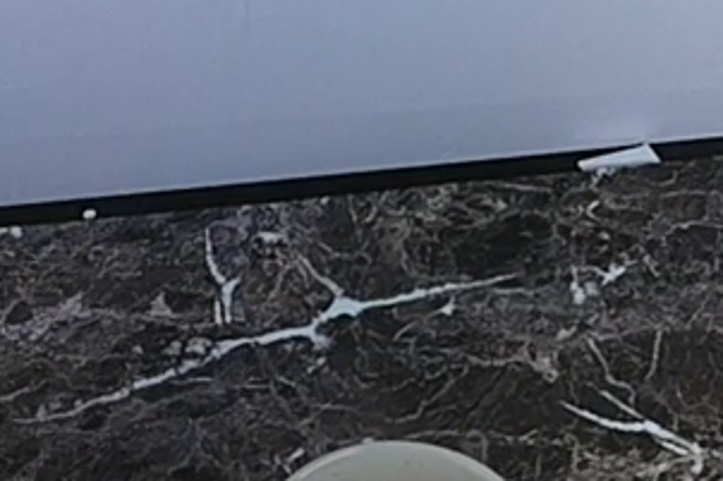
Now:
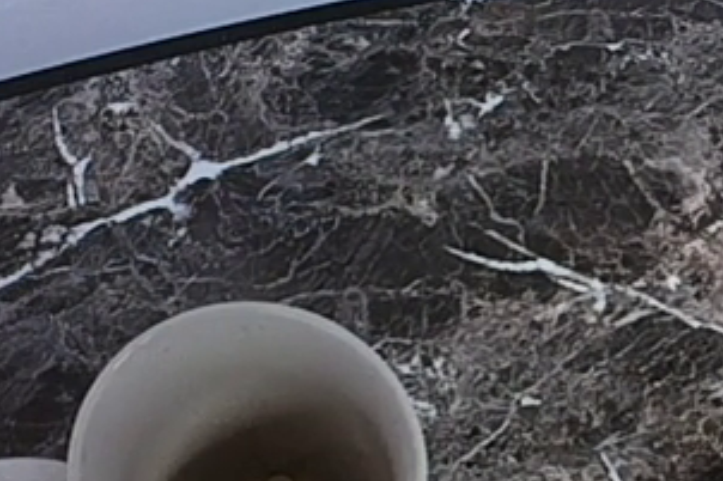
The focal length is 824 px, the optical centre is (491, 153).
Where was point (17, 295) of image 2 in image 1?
[159, 396]
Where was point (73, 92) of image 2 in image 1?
[225, 215]
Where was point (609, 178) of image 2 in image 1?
[715, 352]
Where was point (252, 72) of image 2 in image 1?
[396, 221]
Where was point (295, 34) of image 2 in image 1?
[438, 189]
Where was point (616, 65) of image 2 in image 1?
out of view
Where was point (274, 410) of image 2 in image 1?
out of view
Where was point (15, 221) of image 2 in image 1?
[162, 328]
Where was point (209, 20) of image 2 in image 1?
[358, 164]
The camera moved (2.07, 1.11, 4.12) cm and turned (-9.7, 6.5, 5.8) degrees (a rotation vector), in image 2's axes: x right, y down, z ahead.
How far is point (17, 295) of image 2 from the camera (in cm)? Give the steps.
Same point in image 1: (159, 396)
Lens distortion: too large to triangulate
Depth by eye ≈ 34.4 cm
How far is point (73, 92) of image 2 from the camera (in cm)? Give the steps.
Same point in image 1: (225, 215)
Lens distortion: too large to triangulate
Depth by eye ≈ 42.3 cm
